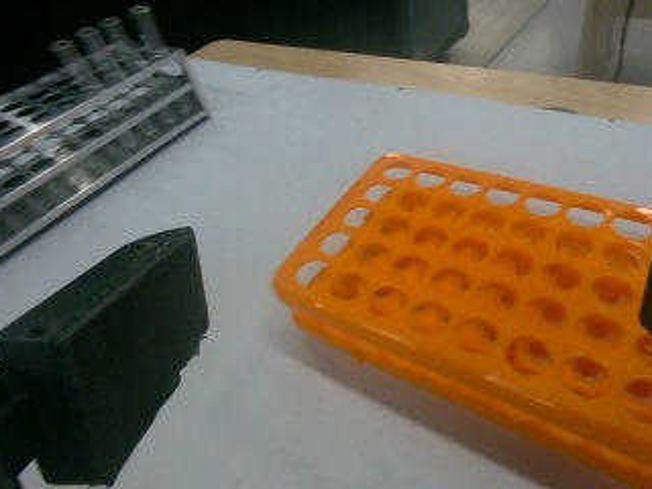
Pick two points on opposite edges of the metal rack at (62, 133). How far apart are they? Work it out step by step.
Real span ≈ 11.5 cm
Opposite edges: (22, 88), (94, 192)
Span in pixels = √((94 − 22)² + (192 − 88)²) = 126 px
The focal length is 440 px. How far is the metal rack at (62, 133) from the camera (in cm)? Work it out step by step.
Depth = focal length × real span / span in pixels = 440 × 11.5 / 126 = 40.2 cm
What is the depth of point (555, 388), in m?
0.167
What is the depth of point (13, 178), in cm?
34.1
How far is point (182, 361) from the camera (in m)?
0.079
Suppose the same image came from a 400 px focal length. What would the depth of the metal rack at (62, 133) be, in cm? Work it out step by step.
Depth = focal length × real span / span in pixels = 400 × 11.5 / 126 = 36.5 cm
